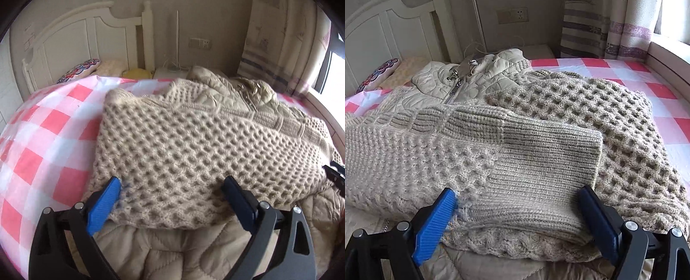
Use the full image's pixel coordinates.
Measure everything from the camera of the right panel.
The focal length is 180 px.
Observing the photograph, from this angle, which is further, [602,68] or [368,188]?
[602,68]

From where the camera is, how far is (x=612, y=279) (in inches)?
1.61

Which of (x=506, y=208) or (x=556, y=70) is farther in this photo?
(x=556, y=70)

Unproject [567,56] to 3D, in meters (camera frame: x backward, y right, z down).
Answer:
(-0.745, 0.237, -0.394)

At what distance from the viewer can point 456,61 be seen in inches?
40.58

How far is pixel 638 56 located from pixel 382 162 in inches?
21.86

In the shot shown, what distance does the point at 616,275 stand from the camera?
0.133ft

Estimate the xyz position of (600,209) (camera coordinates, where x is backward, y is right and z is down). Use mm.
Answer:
(-82, 44, 37)

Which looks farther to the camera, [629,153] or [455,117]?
[455,117]

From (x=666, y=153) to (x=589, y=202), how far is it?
99 millimetres

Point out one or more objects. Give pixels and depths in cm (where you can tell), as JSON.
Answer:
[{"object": "ribbed cuff", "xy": [545, 161], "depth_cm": 12.7}, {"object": "collar", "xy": [470, 75], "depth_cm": 30.6}, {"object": "window ledge", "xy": [688, 70]}, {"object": "quilted hem", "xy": [487, 278], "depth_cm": 8.9}, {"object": "bed", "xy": [688, 132]}, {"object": "beige cardigan", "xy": [487, 156], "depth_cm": 13.6}]

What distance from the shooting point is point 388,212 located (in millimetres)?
117

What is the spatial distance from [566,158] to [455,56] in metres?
1.136

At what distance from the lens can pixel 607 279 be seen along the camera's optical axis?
0.251 ft

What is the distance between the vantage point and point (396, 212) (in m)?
0.114

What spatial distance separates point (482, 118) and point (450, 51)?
1.080m

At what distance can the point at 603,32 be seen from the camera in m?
0.486

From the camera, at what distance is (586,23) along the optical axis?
597mm
